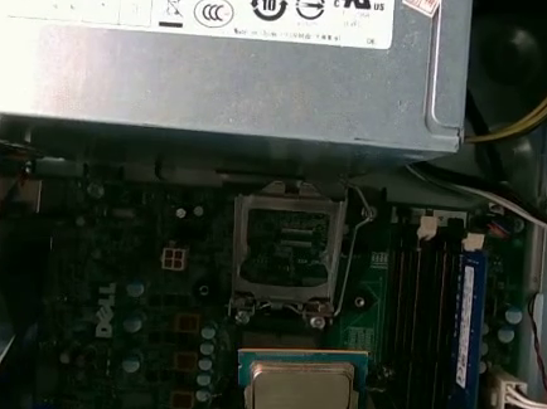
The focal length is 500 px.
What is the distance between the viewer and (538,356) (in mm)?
241

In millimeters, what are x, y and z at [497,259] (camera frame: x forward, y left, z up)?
(245, -110, -27)

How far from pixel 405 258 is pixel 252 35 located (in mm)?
166

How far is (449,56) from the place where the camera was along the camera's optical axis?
0.10 m

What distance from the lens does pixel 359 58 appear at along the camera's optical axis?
100mm

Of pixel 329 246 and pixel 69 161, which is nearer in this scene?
pixel 329 246

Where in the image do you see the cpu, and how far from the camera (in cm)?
(301, 403), 14.4 cm

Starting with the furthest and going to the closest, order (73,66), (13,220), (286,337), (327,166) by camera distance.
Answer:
(286,337) > (13,220) > (327,166) > (73,66)

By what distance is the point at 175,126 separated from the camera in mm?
100

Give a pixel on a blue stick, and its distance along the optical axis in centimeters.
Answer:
(465, 331), 22.2 centimeters

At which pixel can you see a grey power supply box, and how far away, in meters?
(172,14), 0.099 meters

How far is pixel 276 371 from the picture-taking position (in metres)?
0.14

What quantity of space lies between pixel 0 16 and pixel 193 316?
0.17m

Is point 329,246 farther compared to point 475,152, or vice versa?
point 475,152

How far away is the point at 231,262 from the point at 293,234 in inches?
1.28

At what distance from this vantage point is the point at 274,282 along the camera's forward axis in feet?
0.79

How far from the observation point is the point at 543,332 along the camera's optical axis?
0.26 meters

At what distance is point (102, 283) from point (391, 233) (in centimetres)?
14.1

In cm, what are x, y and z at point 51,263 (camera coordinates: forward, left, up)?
(23.9, 10.7, -2.9)

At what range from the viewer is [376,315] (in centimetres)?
24.3

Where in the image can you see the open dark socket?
[290, 252]
